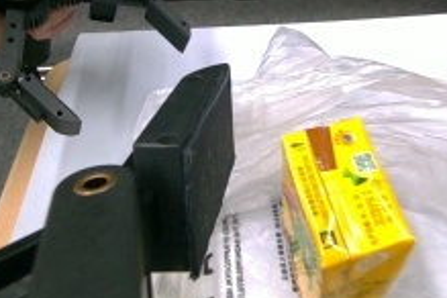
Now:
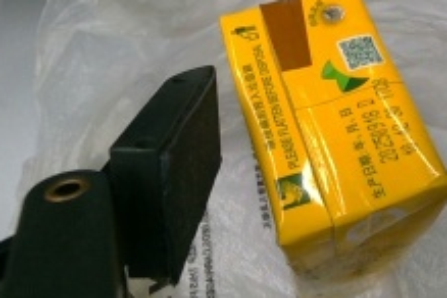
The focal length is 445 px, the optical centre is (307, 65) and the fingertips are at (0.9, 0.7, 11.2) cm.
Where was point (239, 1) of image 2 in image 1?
[285, 121]
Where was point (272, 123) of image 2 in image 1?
[316, 201]
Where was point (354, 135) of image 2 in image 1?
[361, 210]
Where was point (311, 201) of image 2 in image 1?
[337, 245]
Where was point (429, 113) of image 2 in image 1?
[404, 199]
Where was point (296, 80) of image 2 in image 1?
[328, 177]
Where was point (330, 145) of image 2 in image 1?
[348, 215]
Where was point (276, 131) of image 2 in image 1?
[318, 206]
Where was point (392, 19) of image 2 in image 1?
[381, 135]
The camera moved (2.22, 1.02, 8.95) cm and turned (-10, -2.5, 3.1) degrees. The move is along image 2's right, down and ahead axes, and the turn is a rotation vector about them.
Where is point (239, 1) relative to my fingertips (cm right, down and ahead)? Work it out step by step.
In image 1: (285, 121)
Lens distortion: small
With the camera's turn undone = (285, 121) rotated by (10, 2.5, -3.1) degrees = (305, 44)
Parallax in x = 305 - 239 = 66 px
Pixels from centre = 305 - 307 = -2 px
Depth = (focal length * move right - pixels from centre * move ahead) / parallax = (445 * 2.22 - (-2) * 8.95) / 66 = (987.9 - (-17.9)) / 66 = 1005.8 / 66 = 15.2 cm
Right of the camera = (x - centre x) * depth / focal length = (239 - 307) * 15.2 / 445 = -2.3 cm
Down from the camera = (y - centre y) * depth / focal length = (1 - 65) * 15.2 / 445 = -2.2 cm
Offset = (right, down, depth) - fingertips = (-2.3, -2.2, 15.2) - (0.9, 0.7, 11.2) = (-3.2, -2.9, 4.0) cm
Between the fingers? no
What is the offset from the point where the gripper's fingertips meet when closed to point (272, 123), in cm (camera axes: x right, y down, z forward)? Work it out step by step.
In image 1: (316, 201)
Lens distortion: small
With the camera's turn undone = (316, 201) rotated by (10, 2.5, -3.1) degrees = (340, 119)
Parallax in x = 340 - 272 = 68 px
Pixels from centre = 340 - 307 = 33 px
Depth = (focal length * move right - pixels from centre * move ahead) / parallax = (445 * 2.22 - 33 * 8.95) / 68 = (987.9 - 295.35) / 68 = 692.55 / 68 = 10.2 cm
Right of the camera = (x - centre x) * depth / focal length = (272 - 307) * 10.2 / 445 = -0.8 cm
Down from the camera = (y - centre y) * depth / focal length = (123 - 65) * 10.2 / 445 = 1.3 cm
Offset = (right, down, depth) - fingertips = (-0.8, 1.3, 10.2) - (0.9, 0.7, 11.2) = (-1.7, 0.6, -1.0) cm
Between the fingers? yes
